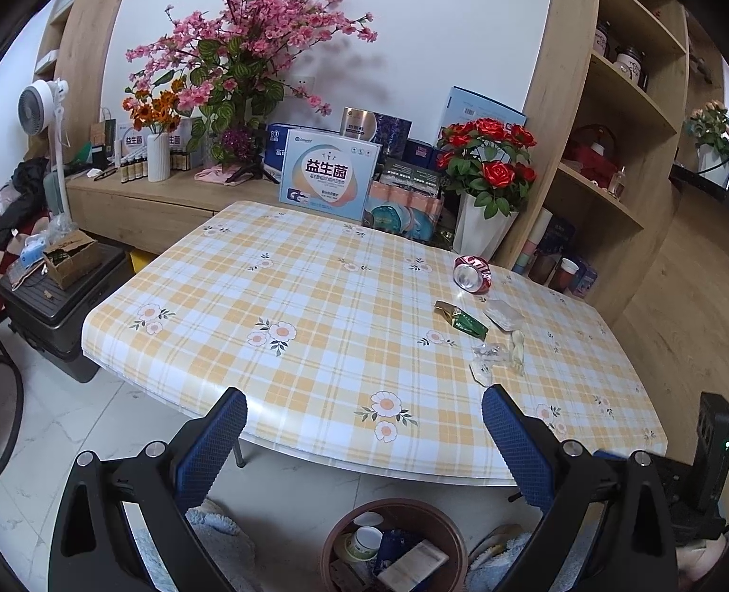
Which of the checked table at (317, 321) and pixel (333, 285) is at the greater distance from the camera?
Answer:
Pixel (333, 285).
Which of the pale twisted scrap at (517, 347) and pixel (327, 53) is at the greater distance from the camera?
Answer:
Pixel (327, 53).
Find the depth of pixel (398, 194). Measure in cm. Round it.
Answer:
It's 72 cm away.
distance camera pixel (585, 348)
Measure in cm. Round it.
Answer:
About 56 cm from the camera.
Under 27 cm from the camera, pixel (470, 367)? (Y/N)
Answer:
N
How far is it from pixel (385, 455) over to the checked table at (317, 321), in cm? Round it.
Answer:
About 22 cm.
